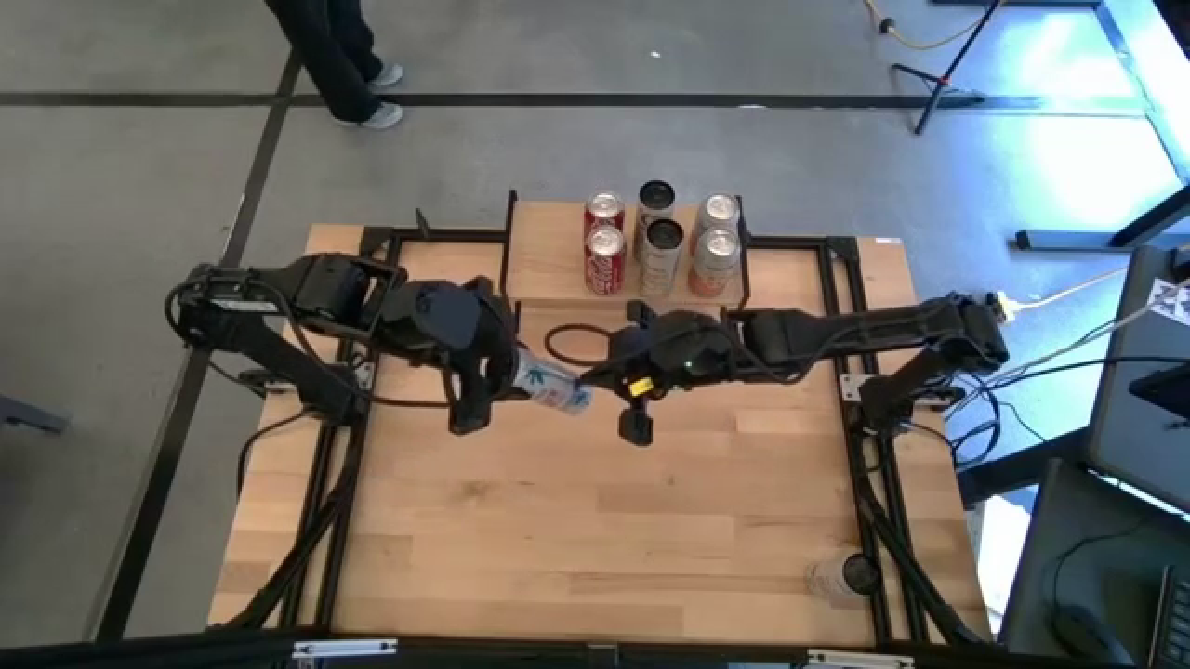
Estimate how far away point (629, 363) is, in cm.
66.0
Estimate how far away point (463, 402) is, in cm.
63.2
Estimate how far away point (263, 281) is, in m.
0.584
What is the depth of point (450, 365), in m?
0.636
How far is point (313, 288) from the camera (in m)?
0.538
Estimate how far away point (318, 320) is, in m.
0.538
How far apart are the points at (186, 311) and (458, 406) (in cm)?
31.1
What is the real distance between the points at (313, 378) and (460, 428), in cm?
36.9
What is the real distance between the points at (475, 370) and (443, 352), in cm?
5.7
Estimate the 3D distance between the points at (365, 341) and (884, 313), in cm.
53.9
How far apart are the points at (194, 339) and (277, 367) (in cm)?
13.9
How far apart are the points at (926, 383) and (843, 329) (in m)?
0.239
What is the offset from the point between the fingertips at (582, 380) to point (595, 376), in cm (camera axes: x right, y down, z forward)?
1.7, -0.6, -2.2
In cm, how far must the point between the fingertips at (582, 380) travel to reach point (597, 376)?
3.2
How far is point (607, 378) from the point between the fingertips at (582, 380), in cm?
4.9
